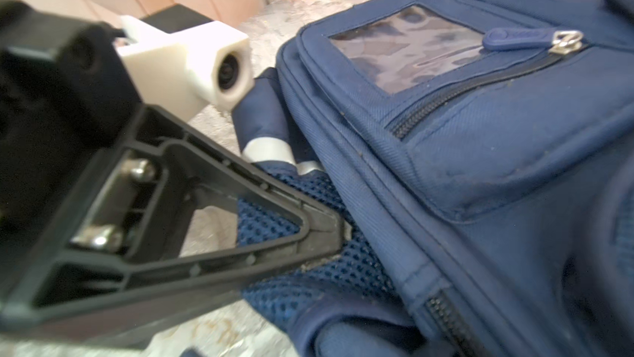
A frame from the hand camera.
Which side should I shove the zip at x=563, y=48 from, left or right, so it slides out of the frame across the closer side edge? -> left
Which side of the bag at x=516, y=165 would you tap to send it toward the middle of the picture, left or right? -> right
